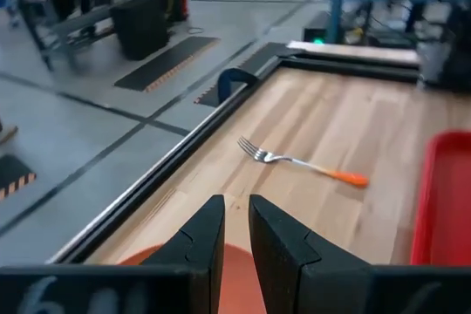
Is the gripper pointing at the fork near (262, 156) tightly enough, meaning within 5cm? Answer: no
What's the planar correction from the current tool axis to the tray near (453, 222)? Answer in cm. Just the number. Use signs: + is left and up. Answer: (-28.1, -13.3)
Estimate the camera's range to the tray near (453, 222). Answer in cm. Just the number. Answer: 34.0
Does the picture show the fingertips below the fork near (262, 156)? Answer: yes
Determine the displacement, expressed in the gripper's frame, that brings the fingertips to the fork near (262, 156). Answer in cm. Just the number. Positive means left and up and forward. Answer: (-7.1, -10.2, 35.1)
